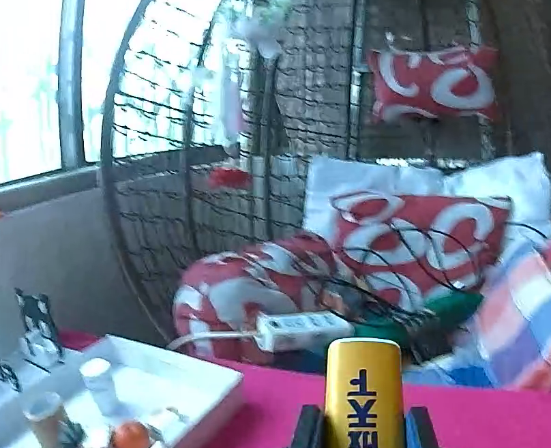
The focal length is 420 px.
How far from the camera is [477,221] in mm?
791

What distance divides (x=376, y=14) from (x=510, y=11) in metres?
0.324

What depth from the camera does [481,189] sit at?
862 millimetres

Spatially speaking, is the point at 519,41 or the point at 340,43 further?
the point at 340,43

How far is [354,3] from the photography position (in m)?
0.906

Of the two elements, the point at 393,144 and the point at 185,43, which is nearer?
the point at 185,43

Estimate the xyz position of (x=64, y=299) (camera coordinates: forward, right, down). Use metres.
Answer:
(0.757, -0.427, 0.125)

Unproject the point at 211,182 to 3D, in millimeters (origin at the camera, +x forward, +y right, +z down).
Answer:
(808, -124, -82)

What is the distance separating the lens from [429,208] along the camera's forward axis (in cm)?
84.8

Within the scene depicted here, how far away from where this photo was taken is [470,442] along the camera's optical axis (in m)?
0.324

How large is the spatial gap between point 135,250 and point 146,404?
29.6 cm

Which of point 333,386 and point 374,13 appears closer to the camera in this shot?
point 333,386

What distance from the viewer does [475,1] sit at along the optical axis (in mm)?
808

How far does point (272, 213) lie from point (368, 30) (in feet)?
1.698

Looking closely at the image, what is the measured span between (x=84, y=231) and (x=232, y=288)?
0.396 m

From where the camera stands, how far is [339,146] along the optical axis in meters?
1.065

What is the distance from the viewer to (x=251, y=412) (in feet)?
1.420

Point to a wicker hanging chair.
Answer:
[504,188]
